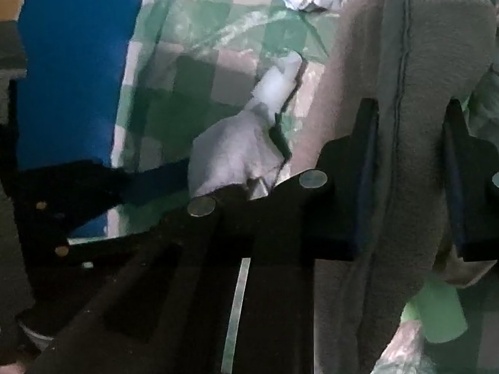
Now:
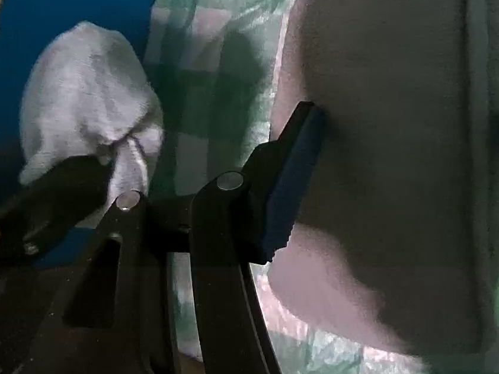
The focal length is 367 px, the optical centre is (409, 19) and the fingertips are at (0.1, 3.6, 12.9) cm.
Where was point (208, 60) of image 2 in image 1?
[165, 82]
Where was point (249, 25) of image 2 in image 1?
[196, 57]
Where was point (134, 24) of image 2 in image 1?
[115, 53]
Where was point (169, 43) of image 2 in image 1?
[139, 69]
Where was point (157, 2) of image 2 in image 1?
[133, 37]
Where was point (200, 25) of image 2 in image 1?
[161, 56]
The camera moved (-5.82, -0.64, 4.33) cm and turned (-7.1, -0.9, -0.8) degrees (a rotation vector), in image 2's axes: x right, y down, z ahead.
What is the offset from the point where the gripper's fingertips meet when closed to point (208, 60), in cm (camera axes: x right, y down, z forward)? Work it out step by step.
Same point in image 1: (165, 82)
Lens distortion: too large to triangulate
Depth ≈ 17.0 cm
Right of the camera ≈ -10.5 cm
Down from the camera ≈ 2.1 cm
From the fingertips = (right, down, depth) - fingertips = (-10.5, 2.1, 17.0) - (0.1, 3.6, 12.9) = (-10.6, -1.5, 4.1) cm
If I closed now, would that point be between the fingertips? no
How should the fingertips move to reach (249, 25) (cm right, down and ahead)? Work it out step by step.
Same point in image 1: (196, 57)
Lens distortion: too large to triangulate
Depth ≈ 17.6 cm
Right of the camera ≈ -8.2 cm
Down from the camera ≈ 0.3 cm
From the fingertips = (right, down, depth) - fingertips = (-8.2, 0.3, 17.6) - (0.1, 3.6, 12.9) = (-8.3, -3.3, 4.7) cm
If I closed now, would that point be between the fingertips? no
